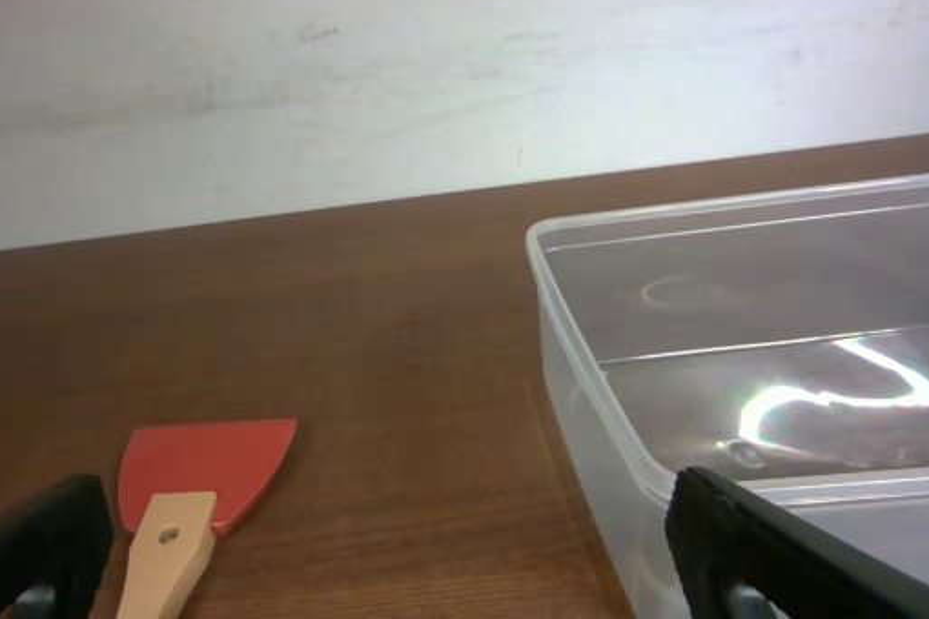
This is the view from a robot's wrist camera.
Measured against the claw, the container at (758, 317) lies right.
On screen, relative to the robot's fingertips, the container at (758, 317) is higher.
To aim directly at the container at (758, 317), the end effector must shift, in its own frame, down.
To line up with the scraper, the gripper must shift left.
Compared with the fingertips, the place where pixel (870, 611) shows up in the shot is lower.
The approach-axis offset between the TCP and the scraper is 6.6 inches.
